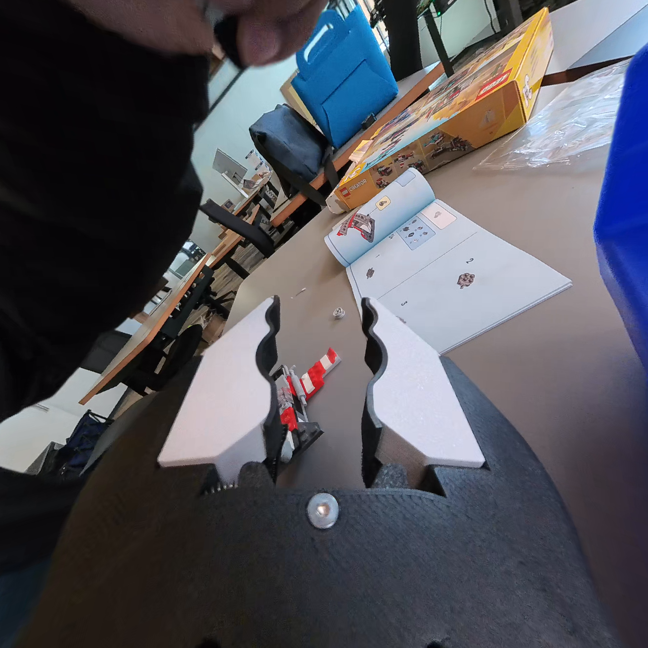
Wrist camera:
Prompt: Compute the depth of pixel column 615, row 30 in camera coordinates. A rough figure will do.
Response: Approximately 29 centimeters.

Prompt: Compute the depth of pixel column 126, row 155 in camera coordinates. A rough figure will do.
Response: Approximately 13 centimeters.

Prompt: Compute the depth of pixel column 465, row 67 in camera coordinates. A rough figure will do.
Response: Approximately 39 centimeters.

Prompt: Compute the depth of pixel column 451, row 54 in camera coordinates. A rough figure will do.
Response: Approximately 303 centimeters.

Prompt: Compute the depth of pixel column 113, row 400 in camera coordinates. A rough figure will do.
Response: Approximately 422 centimeters.

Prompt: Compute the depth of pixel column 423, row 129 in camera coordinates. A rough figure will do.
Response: Approximately 35 centimeters.

